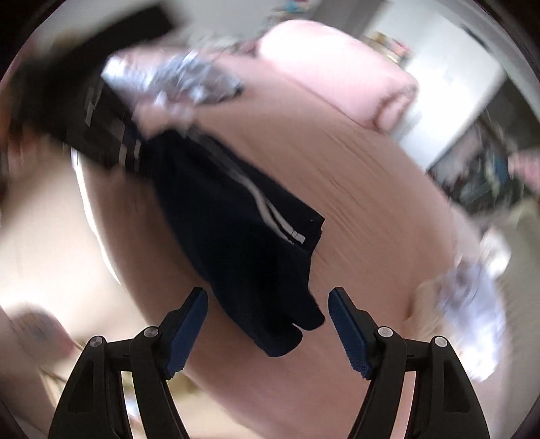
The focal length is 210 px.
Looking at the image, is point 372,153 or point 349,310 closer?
point 349,310

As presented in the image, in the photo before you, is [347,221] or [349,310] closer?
[349,310]

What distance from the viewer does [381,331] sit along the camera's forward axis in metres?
0.069

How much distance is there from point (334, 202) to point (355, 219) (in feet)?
0.166

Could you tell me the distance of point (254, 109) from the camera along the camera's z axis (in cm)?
47.8

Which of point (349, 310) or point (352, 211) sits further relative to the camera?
point (352, 211)

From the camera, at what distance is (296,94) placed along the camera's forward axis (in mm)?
701

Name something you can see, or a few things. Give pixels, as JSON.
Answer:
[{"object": "shorts", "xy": [243, 236]}]

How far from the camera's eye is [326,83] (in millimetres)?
746

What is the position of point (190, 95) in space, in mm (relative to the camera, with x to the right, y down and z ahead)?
(-186, -328, 384)

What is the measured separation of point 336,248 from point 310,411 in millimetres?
229

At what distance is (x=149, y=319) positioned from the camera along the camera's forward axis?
0.518ft

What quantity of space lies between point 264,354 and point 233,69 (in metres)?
0.992

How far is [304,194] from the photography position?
34.7cm

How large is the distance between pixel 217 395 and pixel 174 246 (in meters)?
0.158

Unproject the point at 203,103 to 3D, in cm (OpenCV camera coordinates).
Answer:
(-14.8, -29.2, 38.2)

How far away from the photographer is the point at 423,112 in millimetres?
963

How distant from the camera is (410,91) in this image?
659mm
